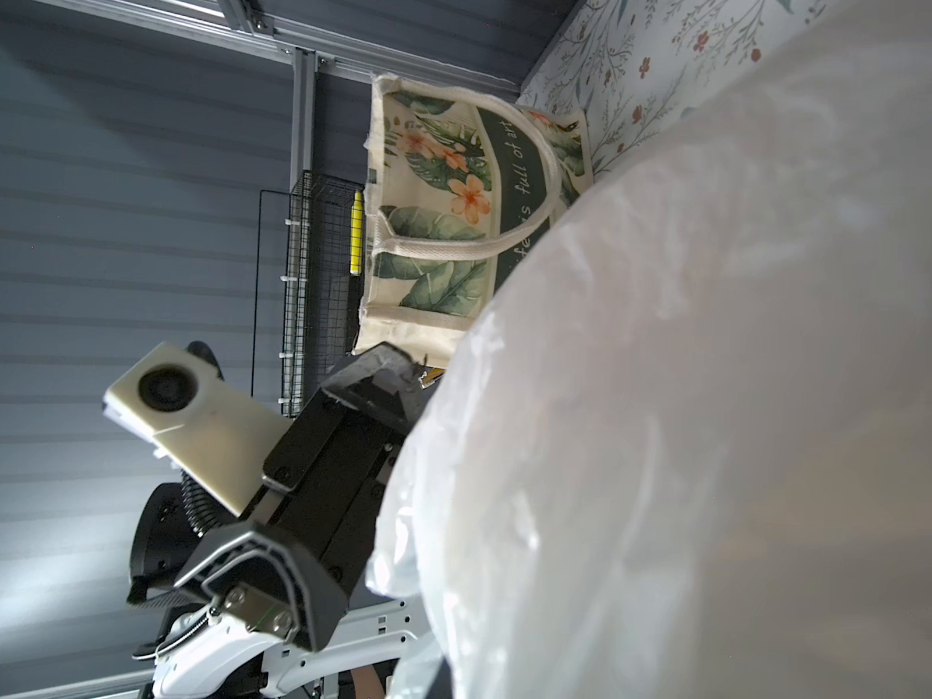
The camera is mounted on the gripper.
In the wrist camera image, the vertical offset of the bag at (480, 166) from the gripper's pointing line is 0.059 m up.
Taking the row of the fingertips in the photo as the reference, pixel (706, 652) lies below it.
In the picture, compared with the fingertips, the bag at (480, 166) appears higher.
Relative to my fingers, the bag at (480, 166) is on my left.
